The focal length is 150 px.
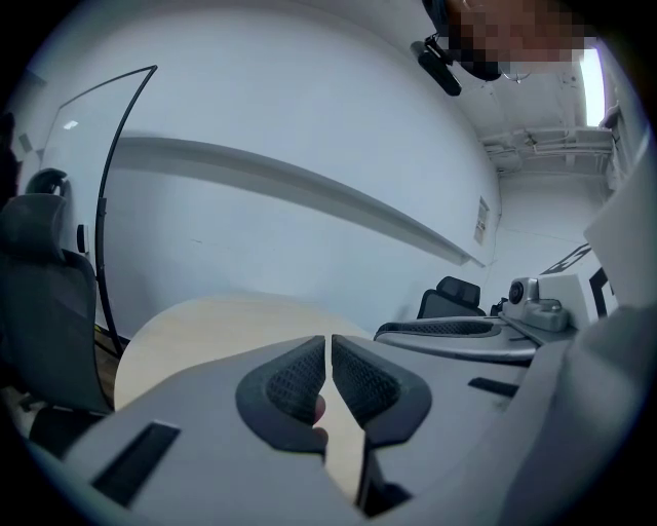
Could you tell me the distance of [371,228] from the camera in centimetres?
110.2

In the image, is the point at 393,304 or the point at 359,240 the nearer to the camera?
the point at 359,240

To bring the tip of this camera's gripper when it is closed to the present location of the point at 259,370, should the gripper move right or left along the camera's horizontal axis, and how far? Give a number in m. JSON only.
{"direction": "left", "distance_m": 0.040}

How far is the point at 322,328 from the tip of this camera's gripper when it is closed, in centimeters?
68.6

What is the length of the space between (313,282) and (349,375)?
0.972 m

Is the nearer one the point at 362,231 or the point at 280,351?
the point at 280,351

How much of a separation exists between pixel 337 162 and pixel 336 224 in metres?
0.381

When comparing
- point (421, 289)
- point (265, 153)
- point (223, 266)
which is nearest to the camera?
point (265, 153)

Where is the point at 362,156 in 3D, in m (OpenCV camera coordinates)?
(0.201, -0.628, 0.820)

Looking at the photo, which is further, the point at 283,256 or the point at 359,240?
the point at 359,240

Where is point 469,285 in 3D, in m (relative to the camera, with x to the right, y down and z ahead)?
(1.060, 0.183, 0.931)

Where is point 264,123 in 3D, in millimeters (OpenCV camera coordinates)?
(-331, -699, 602)

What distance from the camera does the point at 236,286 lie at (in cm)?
88.5

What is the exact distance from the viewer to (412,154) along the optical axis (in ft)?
3.081

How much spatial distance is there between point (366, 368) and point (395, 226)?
126.0cm

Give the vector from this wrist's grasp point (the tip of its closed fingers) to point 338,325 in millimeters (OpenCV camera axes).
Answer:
(40, 295, 694)

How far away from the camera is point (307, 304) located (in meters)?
0.951

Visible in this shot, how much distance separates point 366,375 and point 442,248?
1.849 meters

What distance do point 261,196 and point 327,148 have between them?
1.523ft

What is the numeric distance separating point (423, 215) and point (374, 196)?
19.63 inches

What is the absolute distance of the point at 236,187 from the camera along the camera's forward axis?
75.9 centimetres

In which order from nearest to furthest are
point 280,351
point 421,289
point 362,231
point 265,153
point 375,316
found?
point 280,351 < point 265,153 < point 362,231 < point 375,316 < point 421,289

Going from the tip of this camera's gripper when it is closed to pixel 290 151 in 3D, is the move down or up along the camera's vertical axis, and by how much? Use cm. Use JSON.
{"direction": "up", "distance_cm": 61.2}

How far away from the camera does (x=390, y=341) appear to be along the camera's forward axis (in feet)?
0.297

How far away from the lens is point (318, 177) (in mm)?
805

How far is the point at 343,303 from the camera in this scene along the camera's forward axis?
3.836 feet

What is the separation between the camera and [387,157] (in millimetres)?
877
